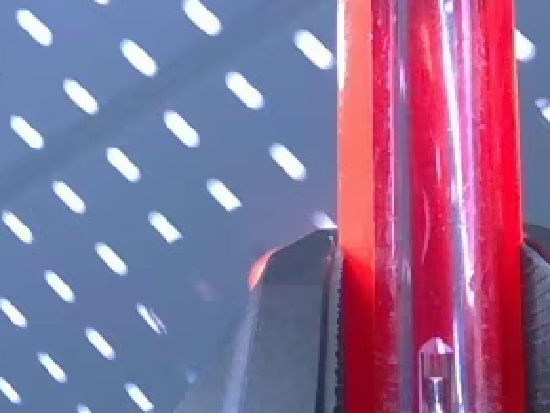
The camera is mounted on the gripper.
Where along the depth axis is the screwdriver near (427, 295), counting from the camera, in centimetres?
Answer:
8.2
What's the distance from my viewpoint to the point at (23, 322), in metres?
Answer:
0.246
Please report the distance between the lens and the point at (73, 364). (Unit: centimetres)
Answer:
24.5
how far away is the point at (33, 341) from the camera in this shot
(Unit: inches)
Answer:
9.7
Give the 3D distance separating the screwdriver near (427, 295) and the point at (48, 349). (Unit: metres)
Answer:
0.188
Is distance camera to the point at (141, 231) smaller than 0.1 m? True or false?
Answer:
false
